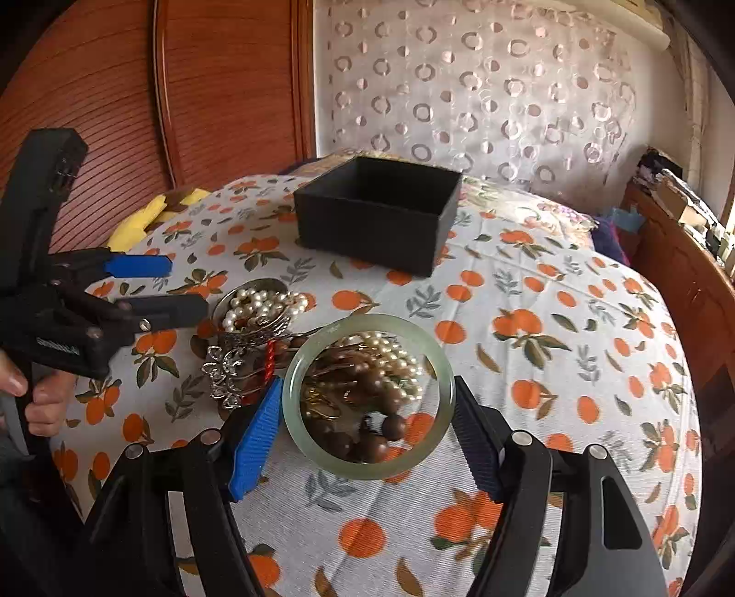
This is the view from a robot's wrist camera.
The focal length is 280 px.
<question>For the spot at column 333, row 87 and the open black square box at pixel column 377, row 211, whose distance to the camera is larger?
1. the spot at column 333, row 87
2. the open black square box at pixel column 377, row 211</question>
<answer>1</answer>
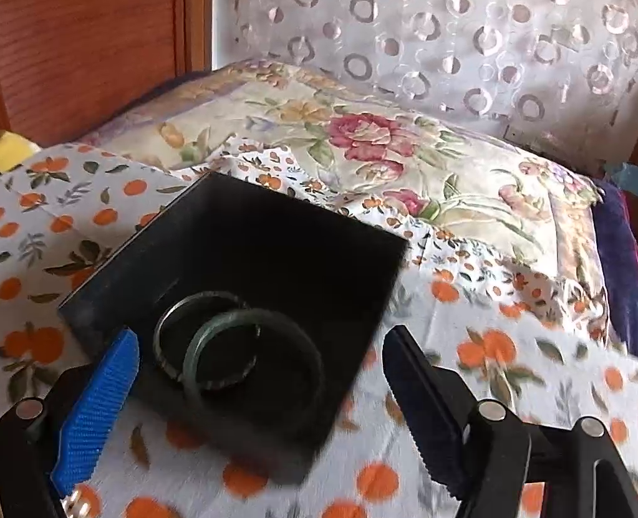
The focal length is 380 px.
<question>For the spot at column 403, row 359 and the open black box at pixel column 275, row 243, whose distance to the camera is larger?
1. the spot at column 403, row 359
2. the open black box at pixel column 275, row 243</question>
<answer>2</answer>
